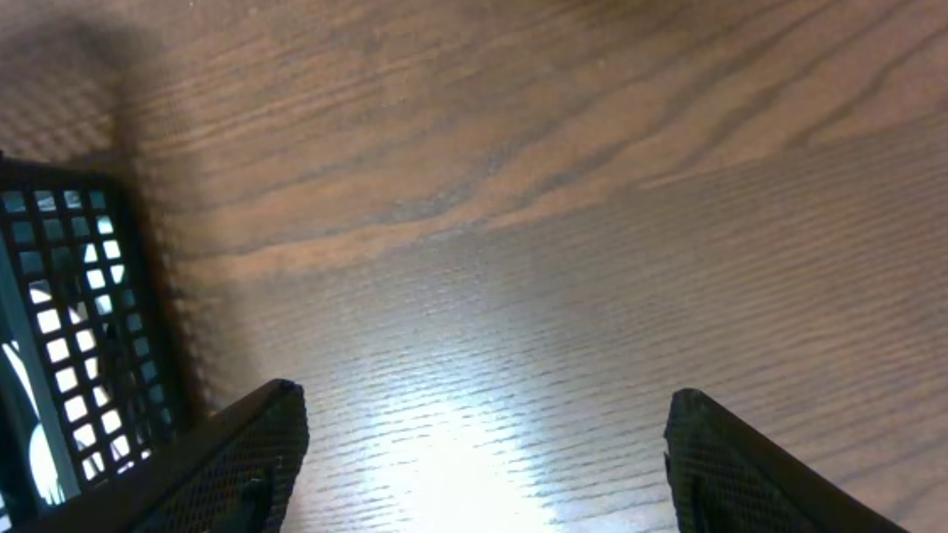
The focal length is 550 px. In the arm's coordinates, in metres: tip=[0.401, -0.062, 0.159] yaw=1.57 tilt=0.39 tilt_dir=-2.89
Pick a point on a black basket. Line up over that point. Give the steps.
Black basket: at (53, 307)
Where the gripper would land: (521, 280)
Gap right in the image: about -0.184 m
Gap up in the image: about -0.004 m
Image right, in the arm's axes = (cos(yaw), sin(yaw)) = (cos(1.57), sin(1.57)) = (0.001, 1.000)
Image up, in the arm's axes = (-sin(yaw), cos(yaw)) = (-1.000, 0.001)
Move = gap right * image right + gap up * image up = -0.184 * (0.001, 1.000) + (-0.004) * (-1.000, 0.001) = (0.004, -0.184) m
Goal = tip + move = (0.401, -0.062) + (0.004, -0.184) = (0.405, -0.246) m
Length of the move = sqrt(0.004^2 + (-0.184)^2) = 0.184 m
Lined up to begin with (within 0.02 m)? 0.184 >= 0.02, so no
